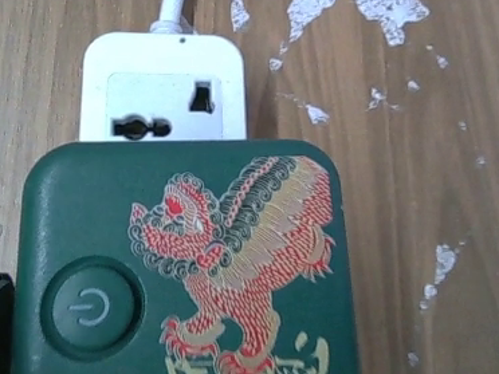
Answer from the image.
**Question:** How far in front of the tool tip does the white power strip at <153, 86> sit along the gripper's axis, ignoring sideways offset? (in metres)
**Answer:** 0.075 m

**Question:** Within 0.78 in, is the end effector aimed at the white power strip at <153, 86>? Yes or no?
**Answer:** no

